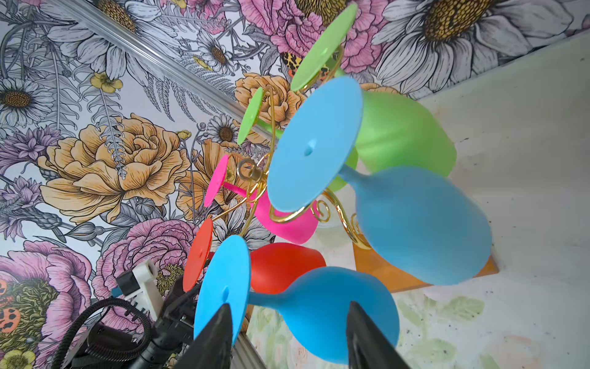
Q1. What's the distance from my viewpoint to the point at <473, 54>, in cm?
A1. 38 cm

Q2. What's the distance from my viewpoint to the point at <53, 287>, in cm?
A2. 53 cm

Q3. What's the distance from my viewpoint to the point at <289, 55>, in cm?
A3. 52 cm

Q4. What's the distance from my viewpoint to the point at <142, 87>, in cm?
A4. 65 cm

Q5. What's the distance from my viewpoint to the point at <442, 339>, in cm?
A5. 30 cm

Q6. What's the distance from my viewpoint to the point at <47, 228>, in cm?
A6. 53 cm

